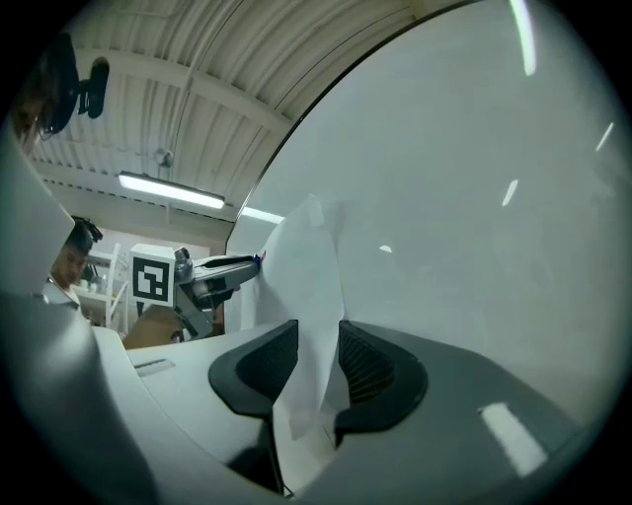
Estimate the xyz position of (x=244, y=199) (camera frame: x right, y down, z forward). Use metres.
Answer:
(-1.055, -0.712, 1.963)

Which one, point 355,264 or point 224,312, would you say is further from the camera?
point 224,312

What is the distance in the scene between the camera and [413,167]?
85mm

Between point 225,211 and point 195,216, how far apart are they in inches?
21.23

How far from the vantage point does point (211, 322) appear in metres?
0.194

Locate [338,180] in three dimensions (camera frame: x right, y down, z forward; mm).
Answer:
(20, -67, 137)

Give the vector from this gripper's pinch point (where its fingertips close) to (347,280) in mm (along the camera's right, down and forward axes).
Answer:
(31, -28, 11)

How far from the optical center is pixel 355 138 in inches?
4.95

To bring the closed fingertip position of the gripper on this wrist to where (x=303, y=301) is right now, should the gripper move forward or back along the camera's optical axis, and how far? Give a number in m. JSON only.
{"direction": "forward", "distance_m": 0.046}

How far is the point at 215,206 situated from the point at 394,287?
187.0 centimetres

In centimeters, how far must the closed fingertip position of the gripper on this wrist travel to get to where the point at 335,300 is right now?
2.9

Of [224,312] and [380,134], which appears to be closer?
[380,134]

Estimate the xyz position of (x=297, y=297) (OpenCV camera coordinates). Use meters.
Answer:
(-0.022, 0.054, 0.162)

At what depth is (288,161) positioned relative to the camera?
22.5 cm

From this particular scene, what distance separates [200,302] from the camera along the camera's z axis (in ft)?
0.611

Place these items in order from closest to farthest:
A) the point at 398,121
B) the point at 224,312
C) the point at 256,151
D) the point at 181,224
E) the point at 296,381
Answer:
1. the point at 398,121
2. the point at 296,381
3. the point at 224,312
4. the point at 256,151
5. the point at 181,224

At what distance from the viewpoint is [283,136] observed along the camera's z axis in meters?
1.131

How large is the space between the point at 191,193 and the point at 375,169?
1766 mm

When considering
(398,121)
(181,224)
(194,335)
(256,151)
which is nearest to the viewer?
(398,121)

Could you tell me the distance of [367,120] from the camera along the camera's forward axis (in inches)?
4.53

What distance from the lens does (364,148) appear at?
0.116 metres

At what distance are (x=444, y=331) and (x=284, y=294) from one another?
165 mm

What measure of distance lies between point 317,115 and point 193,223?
2687 mm

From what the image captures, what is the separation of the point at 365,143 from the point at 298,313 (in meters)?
0.184

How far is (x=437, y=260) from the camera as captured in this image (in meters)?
0.071

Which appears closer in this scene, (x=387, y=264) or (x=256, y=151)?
(x=387, y=264)

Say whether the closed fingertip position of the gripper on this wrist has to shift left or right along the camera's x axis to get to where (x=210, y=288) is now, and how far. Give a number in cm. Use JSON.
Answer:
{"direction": "left", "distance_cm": 15.1}
